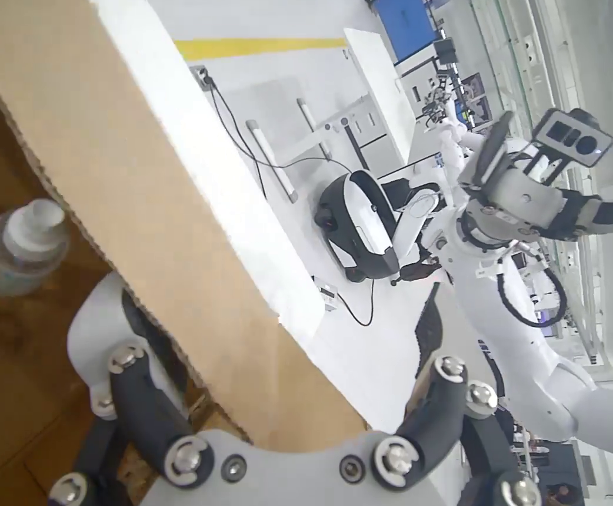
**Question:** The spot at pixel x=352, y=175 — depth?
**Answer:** 1.86 metres.

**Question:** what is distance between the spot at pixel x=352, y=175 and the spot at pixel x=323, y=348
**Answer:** 1.10 metres.

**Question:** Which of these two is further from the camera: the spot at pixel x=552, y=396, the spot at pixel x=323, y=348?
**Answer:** The spot at pixel x=323, y=348.

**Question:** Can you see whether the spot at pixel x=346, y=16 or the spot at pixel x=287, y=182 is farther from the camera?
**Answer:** The spot at pixel x=346, y=16.

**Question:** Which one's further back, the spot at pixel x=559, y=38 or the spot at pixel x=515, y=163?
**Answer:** The spot at pixel x=559, y=38.

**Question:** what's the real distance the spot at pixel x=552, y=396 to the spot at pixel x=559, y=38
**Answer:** 7.66 metres.

